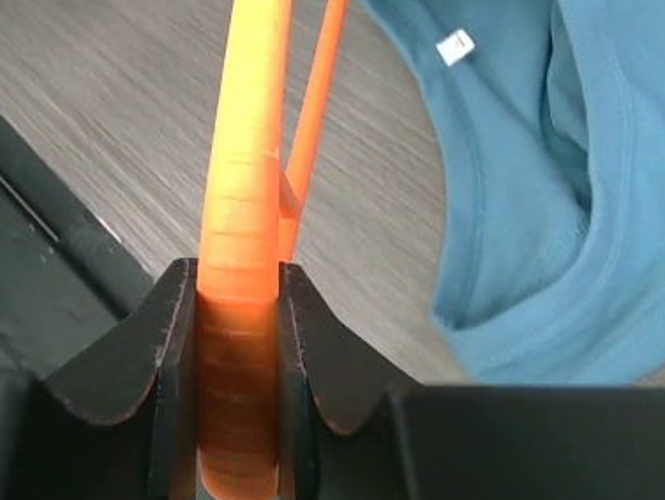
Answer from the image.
> Pixel (x=441, y=36) and pixel (x=279, y=135): which is further from the camera?
Pixel (x=441, y=36).
> Which is nearer to us in this shot, pixel (x=143, y=50) or pixel (x=433, y=41)?
Pixel (x=433, y=41).
> If you stretched a string from pixel (x=22, y=98) straight to pixel (x=113, y=477), how long would it be?
43.7 cm.
> How far into the scene is pixel (x=140, y=128), counting from the camera?
39.5 cm.
